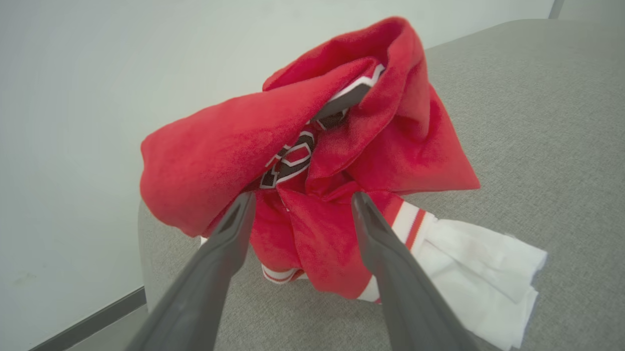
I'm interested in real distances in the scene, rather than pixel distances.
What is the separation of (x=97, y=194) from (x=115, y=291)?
0.262m

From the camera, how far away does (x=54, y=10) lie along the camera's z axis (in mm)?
275

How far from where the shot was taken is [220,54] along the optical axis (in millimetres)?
394

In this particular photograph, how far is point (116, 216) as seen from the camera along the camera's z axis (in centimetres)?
43.1

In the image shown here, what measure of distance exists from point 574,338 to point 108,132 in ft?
1.734

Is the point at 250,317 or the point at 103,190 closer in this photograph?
the point at 250,317

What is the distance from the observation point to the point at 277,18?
0.409 meters

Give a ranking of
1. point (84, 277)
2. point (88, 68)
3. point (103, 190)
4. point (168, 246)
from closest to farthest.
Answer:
point (168, 246) < point (88, 68) < point (103, 190) < point (84, 277)

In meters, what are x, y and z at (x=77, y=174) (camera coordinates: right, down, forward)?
(-0.367, -0.002, 0.369)

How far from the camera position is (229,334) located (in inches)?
5.65

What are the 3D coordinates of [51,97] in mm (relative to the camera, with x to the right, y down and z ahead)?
(-344, -104, 311)

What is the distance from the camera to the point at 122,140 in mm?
380

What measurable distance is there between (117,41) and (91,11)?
39mm

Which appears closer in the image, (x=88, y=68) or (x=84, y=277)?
(x=88, y=68)

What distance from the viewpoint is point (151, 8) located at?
32.3 centimetres

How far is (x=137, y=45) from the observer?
0.334 meters

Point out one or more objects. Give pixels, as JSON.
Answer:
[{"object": "bunched red garment", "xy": [217, 159]}, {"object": "seat", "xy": [542, 119]}]

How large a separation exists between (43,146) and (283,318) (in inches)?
16.92
